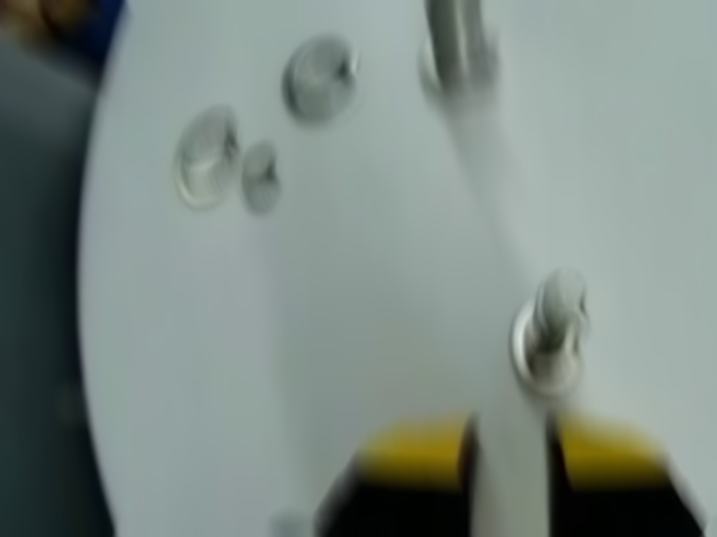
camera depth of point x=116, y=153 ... 22.4 centimeters
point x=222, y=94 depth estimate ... 21.0 centimeters
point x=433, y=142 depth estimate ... 16.5 centimeters
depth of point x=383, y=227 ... 16.0 centimeters
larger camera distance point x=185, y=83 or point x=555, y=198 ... point x=185, y=83
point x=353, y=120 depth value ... 18.0 centimeters
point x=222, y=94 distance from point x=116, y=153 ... 7.3 centimeters
